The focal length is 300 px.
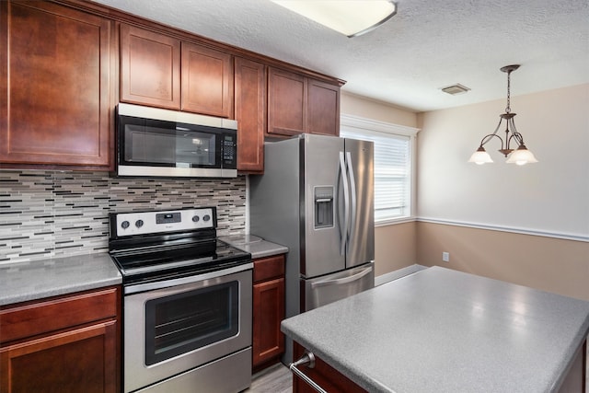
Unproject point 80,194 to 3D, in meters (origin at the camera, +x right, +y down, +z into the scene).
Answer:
(-1.39, -0.01, 1.94)

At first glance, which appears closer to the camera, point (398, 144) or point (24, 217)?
point (24, 217)

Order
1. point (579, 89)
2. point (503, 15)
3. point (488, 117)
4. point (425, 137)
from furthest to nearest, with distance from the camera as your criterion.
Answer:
point (425, 137)
point (488, 117)
point (579, 89)
point (503, 15)

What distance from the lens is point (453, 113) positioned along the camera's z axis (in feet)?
12.7

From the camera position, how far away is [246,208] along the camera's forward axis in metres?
2.68

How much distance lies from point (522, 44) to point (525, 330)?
202cm

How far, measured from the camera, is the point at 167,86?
1938 mm

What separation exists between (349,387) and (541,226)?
336 cm

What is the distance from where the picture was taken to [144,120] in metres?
1.82

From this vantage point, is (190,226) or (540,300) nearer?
(540,300)

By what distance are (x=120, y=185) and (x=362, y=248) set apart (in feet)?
6.20

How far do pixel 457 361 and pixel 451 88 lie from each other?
2.97 meters

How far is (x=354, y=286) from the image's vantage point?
2.42 metres

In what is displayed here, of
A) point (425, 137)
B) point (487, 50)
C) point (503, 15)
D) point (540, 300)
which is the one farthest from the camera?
point (425, 137)

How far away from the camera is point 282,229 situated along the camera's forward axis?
2.31 metres

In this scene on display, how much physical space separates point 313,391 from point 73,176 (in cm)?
190

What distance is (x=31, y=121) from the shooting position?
5.06ft

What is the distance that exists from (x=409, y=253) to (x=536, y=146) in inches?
76.4

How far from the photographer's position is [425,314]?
115 centimetres

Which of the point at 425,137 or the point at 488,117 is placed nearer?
the point at 488,117

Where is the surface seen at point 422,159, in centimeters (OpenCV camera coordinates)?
(182, -52, 425)

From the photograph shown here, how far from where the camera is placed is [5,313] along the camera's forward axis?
1281 millimetres

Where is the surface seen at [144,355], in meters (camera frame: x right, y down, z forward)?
(-0.81, 0.85, 1.60)
